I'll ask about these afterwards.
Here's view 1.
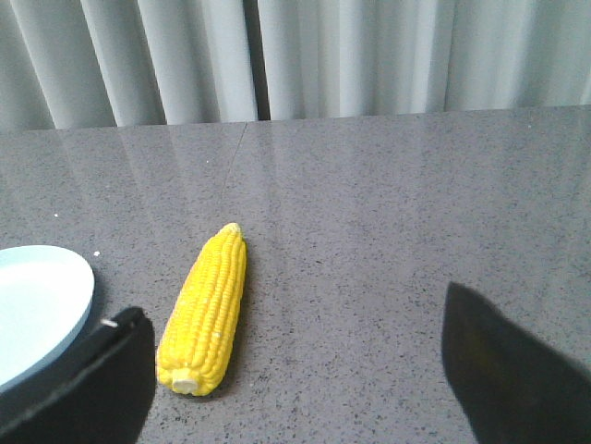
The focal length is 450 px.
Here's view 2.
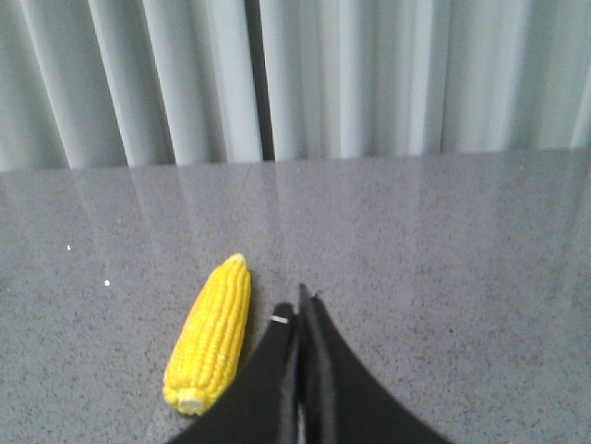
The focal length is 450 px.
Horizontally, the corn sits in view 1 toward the left.
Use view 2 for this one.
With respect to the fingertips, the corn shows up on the left side of the frame.
